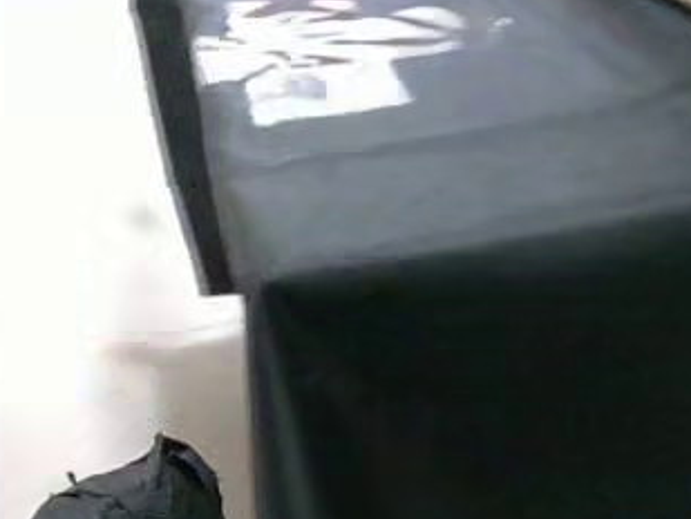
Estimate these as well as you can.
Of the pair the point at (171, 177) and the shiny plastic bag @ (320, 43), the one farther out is the point at (171, 177).
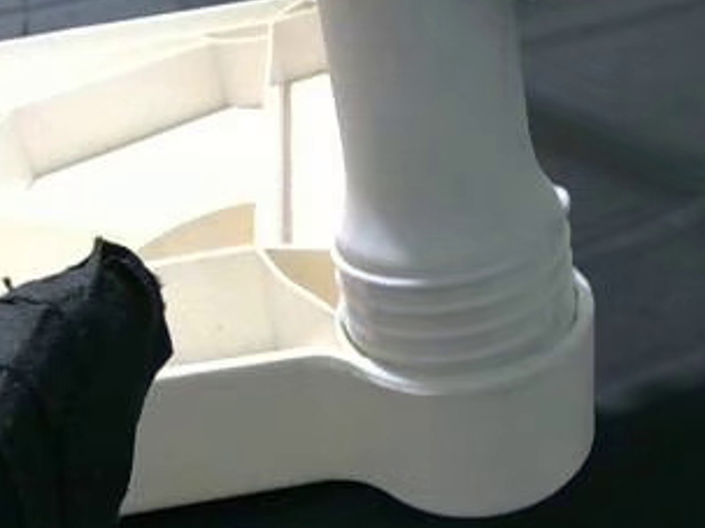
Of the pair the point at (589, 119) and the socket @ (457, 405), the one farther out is the point at (589, 119).
